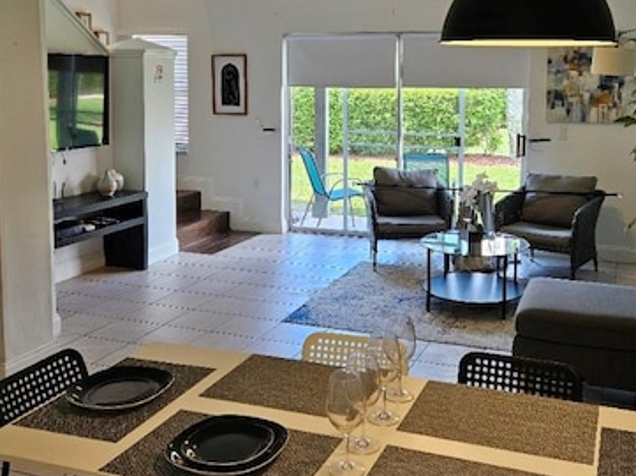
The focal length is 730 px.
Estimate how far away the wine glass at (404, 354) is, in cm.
198.8
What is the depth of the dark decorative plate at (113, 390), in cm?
206.8
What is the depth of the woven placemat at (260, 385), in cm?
210.2
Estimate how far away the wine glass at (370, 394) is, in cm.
176.0
